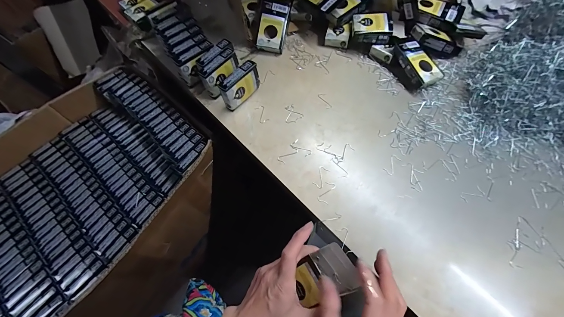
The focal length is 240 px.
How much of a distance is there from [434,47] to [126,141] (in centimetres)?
68.3

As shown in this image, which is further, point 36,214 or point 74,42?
point 74,42

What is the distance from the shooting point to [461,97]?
0.43 meters

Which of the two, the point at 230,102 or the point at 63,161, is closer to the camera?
the point at 230,102

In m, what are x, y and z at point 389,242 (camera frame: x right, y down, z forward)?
(0.149, 0.116, 0.333)

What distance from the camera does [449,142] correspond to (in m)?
0.40

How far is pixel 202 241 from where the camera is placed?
668 mm

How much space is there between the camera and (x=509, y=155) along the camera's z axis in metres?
0.38

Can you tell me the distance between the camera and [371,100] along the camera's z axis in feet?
1.44

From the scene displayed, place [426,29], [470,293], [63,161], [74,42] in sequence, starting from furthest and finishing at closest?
[74,42] → [63,161] → [426,29] → [470,293]

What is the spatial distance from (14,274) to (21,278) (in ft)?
0.06

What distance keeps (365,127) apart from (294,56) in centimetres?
20.5

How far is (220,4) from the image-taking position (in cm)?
55.8

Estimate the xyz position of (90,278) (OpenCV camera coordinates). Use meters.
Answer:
(-0.336, 0.209, 0.423)

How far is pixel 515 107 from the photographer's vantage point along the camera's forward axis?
0.38m

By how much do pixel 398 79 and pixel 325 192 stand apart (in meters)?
0.26

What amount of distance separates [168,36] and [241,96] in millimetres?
174

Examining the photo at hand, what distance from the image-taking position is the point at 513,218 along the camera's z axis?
13.69 inches

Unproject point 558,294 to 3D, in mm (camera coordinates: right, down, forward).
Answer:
(353, 174, 309)

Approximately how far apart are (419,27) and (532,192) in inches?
13.17

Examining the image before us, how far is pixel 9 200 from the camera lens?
49.4 cm

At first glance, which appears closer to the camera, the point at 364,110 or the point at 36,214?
the point at 364,110

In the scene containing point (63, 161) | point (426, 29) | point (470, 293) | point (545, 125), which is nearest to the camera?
point (470, 293)
